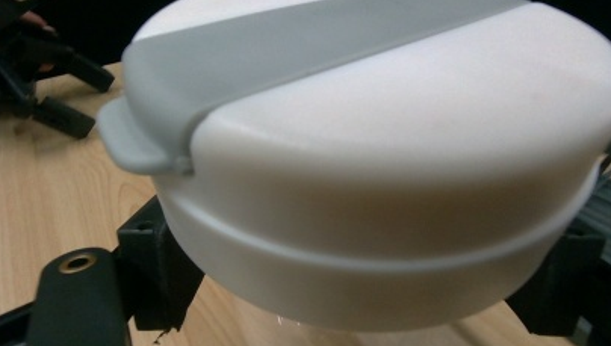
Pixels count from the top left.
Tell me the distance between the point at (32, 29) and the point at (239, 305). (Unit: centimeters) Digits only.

33.2

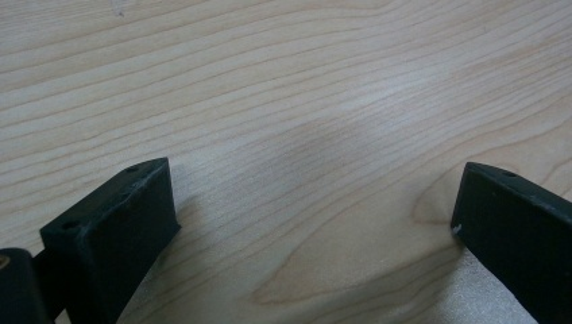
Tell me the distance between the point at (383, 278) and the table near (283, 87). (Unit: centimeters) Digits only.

8.7

